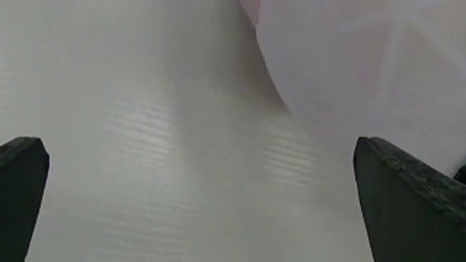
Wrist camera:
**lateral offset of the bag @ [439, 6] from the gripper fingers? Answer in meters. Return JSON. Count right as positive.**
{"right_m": 0.096}

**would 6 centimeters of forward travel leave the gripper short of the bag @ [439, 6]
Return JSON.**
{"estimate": true}

